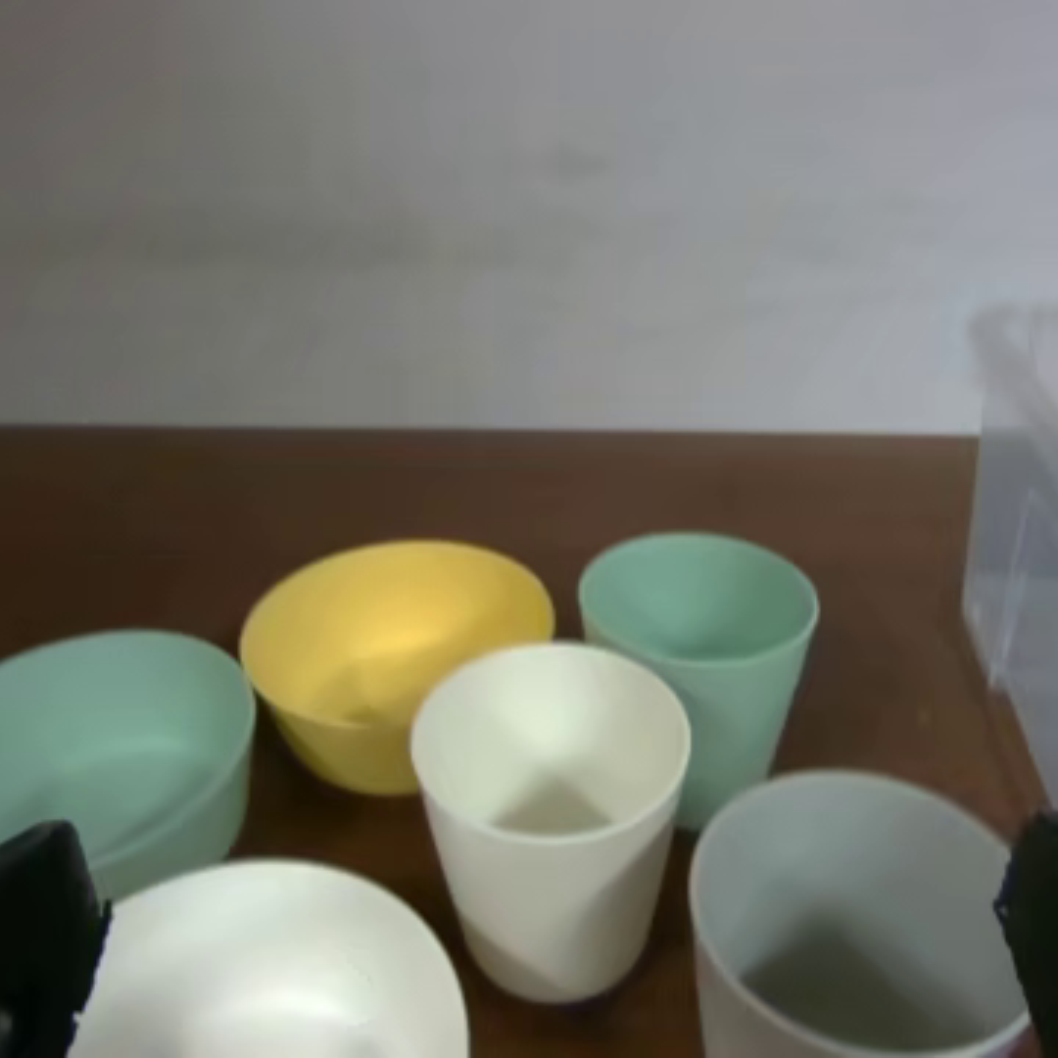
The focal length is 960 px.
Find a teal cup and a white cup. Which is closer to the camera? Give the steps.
Teal cup: at (697, 603), depth: about 35.7 cm
White cup: at (548, 745), depth: about 30.7 cm
Depths: 30.7 < 35.7
Closer: white cup
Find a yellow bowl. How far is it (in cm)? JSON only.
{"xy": [392, 612], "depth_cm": 42.4}
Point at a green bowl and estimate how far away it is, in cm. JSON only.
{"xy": [92, 736], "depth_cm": 36.7}
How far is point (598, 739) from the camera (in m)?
0.303
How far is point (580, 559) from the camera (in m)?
0.494
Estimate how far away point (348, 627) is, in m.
0.416
